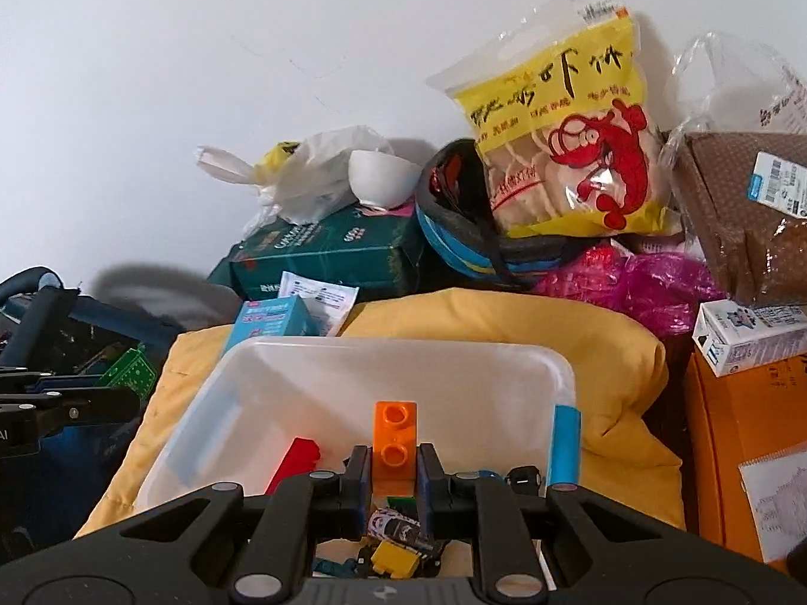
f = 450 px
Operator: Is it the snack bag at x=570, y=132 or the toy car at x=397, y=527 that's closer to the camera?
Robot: The toy car
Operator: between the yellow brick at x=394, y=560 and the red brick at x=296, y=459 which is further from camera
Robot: The red brick
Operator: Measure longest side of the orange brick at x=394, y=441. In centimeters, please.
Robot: Approx. 3.0cm
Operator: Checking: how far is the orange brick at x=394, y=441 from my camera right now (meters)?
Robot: Approx. 0.138m
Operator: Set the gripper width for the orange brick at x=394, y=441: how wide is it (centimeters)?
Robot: Approx. 1.4cm
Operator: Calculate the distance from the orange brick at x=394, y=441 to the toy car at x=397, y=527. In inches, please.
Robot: Approx. 8.7in
